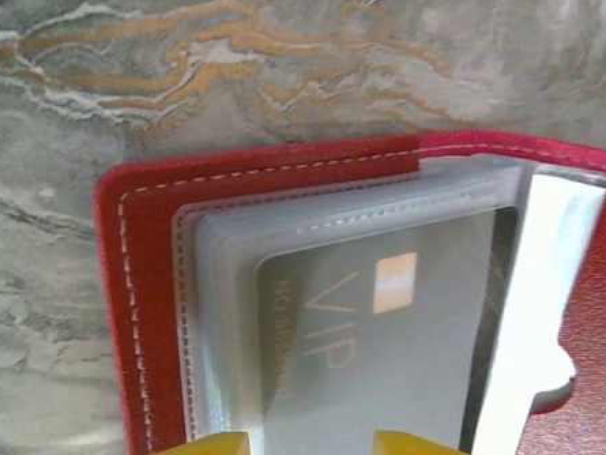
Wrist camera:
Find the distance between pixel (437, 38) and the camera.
97 mm
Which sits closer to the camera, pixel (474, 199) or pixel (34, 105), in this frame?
pixel (34, 105)
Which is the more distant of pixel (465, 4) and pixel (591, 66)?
pixel (591, 66)
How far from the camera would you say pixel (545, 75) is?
112 mm
